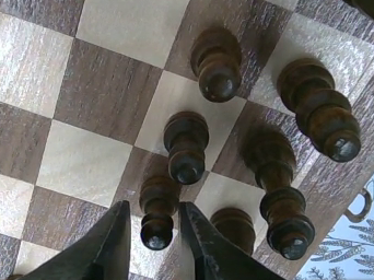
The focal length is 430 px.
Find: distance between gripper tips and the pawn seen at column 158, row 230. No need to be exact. Distance is 0.01 metres.
